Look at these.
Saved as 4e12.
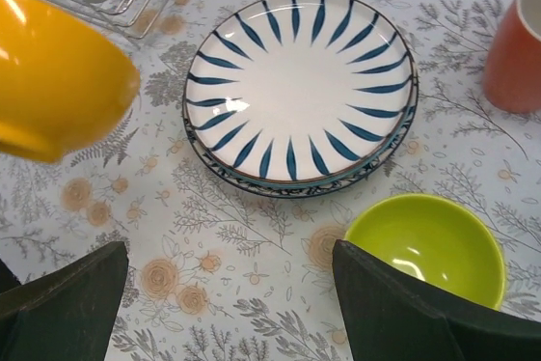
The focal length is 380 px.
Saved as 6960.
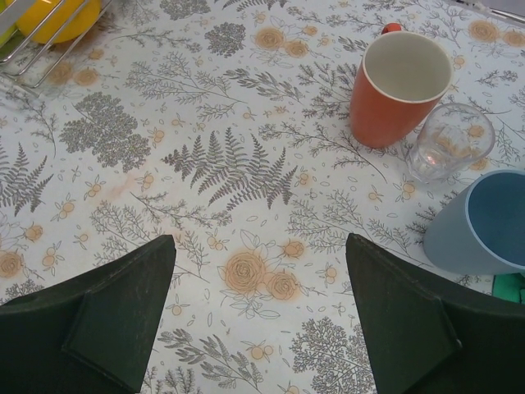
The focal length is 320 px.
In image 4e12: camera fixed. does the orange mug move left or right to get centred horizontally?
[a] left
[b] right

a

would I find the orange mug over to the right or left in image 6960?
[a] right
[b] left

a

